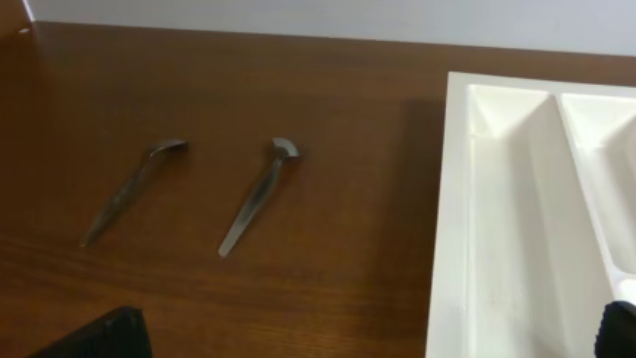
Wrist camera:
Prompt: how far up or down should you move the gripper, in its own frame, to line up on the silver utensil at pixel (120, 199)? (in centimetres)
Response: You'd move 11.2 cm down.

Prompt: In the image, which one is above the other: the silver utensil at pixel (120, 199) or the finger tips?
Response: The silver utensil at pixel (120, 199) appears above the finger tips in the image.

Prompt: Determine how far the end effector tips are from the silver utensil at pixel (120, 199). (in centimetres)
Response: 33.0 cm away.

